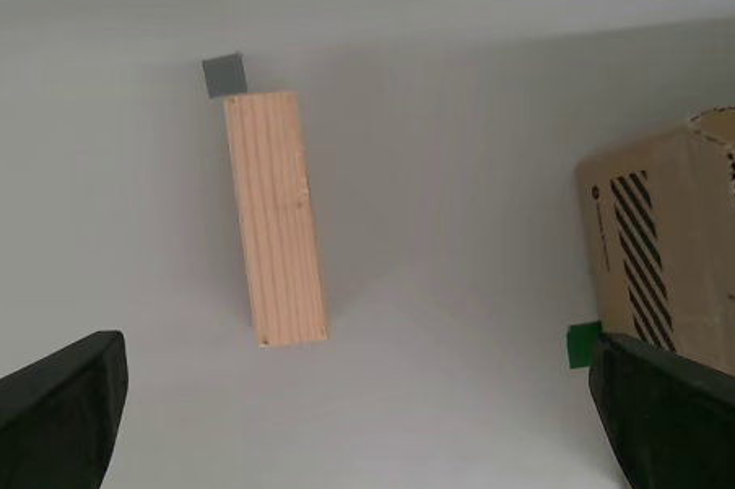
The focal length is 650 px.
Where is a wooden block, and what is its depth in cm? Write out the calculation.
Position in the image: (264, 130)
Edges: (259, 95), (294, 343)
Size in pixels = √((294 - 259)² + (343 - 95)²) = 250 px
Real size ≈ 12.0 cm
Depth = focal length · real size / size in pixels = 650 · 12.0 / 250 = 31.2 cm
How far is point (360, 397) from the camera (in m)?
0.363
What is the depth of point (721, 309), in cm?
25.2
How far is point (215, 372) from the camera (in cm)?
36.2
